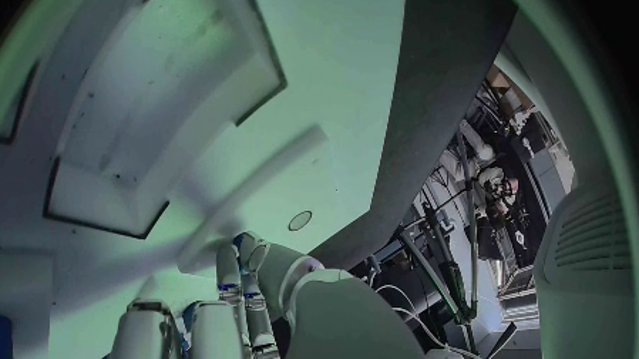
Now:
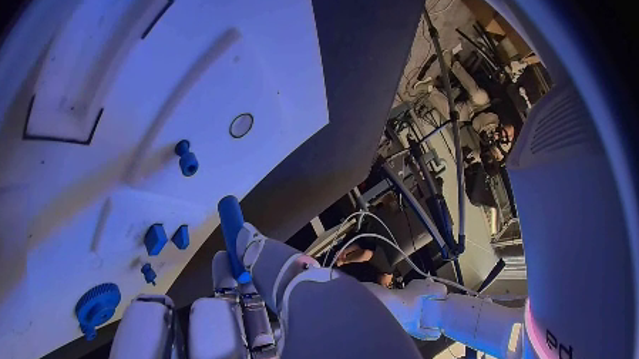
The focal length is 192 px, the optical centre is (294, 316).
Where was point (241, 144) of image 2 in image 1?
[295, 235]
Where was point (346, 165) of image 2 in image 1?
[371, 239]
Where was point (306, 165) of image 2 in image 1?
[339, 244]
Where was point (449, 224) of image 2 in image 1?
[461, 290]
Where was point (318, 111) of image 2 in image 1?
[362, 202]
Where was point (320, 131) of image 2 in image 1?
[360, 218]
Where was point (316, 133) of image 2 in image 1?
[356, 219]
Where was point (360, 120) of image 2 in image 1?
[393, 203]
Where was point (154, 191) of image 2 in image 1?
[203, 275]
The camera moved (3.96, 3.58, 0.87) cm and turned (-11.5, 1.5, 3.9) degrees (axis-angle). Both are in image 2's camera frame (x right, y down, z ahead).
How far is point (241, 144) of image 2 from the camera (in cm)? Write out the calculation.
Match in image 1: (295, 235)
Lens distortion: too large to triangulate
Depth: about 14.9 cm
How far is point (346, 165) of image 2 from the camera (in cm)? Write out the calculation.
Match in image 1: (371, 239)
Lens distortion: too large to triangulate
Depth: about 36.9 cm
